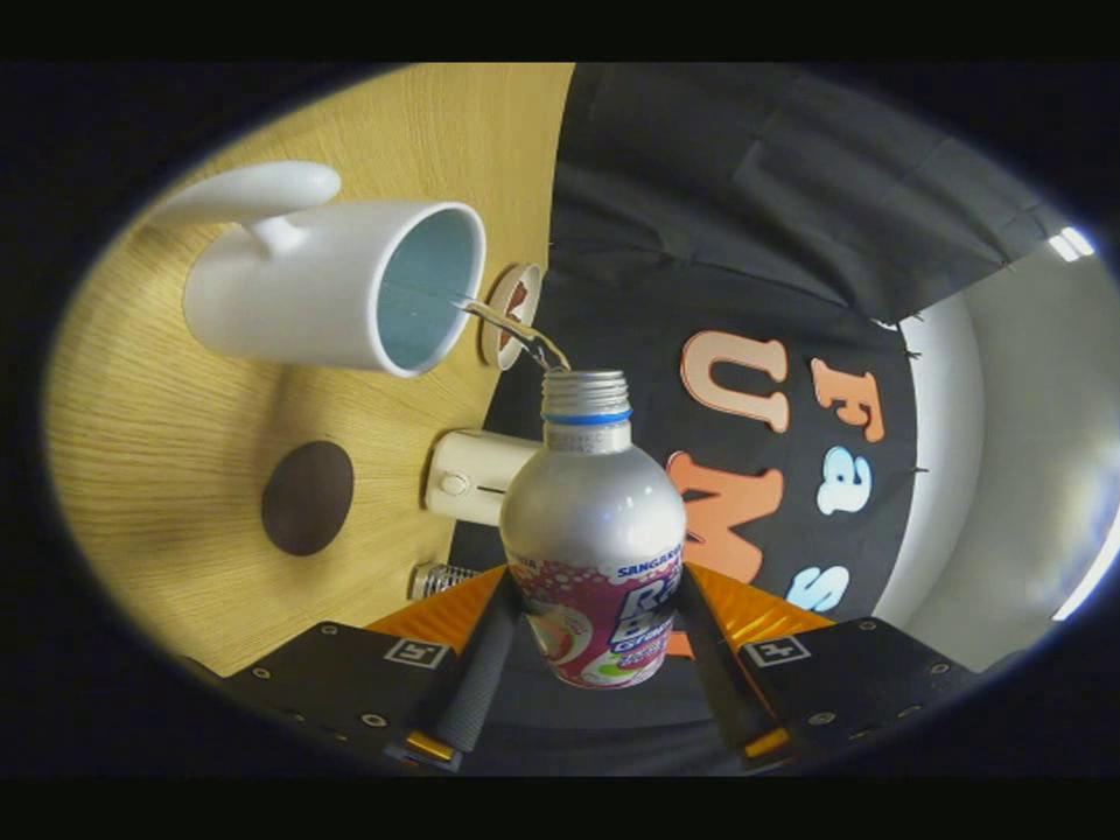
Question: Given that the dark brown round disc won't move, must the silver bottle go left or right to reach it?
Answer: left

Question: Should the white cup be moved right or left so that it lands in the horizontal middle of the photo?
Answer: right

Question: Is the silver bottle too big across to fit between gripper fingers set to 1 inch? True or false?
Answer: true

